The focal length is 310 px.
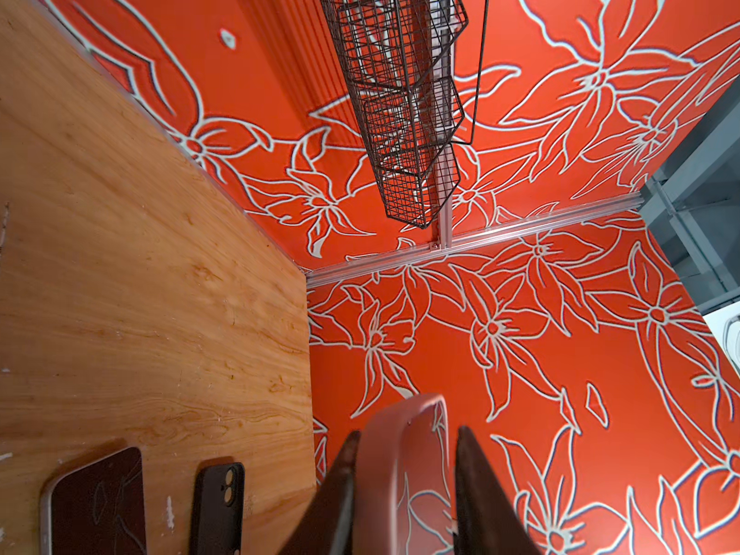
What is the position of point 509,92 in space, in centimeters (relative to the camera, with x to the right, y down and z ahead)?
(22.7, -28.1, 47.5)

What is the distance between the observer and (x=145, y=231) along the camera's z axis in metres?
0.39

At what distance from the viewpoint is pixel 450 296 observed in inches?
32.34

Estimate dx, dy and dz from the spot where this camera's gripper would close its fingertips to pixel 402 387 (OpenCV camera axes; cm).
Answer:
(7.4, 20.5, 67.3)

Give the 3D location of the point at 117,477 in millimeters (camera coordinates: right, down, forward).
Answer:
(-211, 159, 293)

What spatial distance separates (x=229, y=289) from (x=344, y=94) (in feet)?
1.08

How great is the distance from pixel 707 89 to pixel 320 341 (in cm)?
96.3

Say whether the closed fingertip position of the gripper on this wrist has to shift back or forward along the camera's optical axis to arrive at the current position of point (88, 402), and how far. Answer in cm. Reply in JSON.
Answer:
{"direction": "forward", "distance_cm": 19.7}

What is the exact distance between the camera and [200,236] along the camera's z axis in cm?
47.7

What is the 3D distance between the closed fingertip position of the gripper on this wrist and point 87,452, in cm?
31.6

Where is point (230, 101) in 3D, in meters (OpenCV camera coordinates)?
(-0.192, -0.231, 0.452)

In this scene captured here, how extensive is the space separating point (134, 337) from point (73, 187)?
142 millimetres

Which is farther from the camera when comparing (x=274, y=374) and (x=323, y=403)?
(x=323, y=403)

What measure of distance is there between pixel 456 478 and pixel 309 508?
34 millimetres

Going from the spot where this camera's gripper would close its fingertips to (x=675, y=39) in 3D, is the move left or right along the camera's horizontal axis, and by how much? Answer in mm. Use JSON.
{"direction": "right", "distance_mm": 457}

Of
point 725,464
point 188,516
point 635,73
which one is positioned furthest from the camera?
point 725,464

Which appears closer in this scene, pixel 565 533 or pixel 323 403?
pixel 565 533

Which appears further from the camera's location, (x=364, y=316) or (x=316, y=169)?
(x=364, y=316)

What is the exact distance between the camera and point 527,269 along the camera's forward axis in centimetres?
79.5

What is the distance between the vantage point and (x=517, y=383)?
2.314 ft

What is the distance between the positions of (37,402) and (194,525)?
202 millimetres

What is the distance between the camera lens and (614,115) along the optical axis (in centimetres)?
53.4

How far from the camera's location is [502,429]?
2.237 ft

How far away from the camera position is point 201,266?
1.522ft

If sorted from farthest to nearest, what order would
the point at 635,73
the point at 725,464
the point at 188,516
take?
the point at 725,464 → the point at 635,73 → the point at 188,516

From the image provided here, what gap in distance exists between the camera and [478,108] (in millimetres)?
496

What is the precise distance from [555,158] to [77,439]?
801 mm
